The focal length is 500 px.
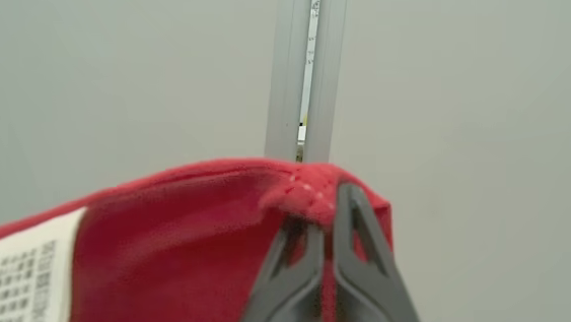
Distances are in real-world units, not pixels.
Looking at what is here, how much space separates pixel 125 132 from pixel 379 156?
31.2cm

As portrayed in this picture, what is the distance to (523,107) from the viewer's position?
20.49 inches

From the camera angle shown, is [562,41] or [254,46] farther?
[254,46]

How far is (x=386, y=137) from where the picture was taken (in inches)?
21.82

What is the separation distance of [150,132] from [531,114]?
438 millimetres

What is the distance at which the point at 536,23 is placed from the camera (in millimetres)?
514

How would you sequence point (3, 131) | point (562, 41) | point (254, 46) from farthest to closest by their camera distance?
point (3, 131) > point (254, 46) > point (562, 41)

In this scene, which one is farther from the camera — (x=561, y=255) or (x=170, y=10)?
(x=170, y=10)

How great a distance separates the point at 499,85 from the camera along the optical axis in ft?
1.722

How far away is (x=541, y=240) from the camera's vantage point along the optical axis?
52.4 centimetres

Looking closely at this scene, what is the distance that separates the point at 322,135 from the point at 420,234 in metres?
0.156

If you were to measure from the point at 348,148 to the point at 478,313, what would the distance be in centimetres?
23.2

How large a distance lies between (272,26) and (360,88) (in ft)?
0.420

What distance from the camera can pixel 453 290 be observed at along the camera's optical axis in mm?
547

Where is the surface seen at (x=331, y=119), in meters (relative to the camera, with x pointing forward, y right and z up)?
(0.567, 0.051, 0.047)

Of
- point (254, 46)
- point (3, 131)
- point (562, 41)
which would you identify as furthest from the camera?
point (3, 131)

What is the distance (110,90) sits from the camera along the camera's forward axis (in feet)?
2.069

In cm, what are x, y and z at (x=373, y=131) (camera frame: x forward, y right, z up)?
(55.7, 9.8, 3.3)

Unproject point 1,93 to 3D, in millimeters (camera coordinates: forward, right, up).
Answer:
(663, -371, 87)

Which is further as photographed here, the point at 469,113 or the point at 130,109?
the point at 130,109

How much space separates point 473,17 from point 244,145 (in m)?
0.291

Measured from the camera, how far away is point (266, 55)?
1.926ft

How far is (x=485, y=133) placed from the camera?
0.531 m
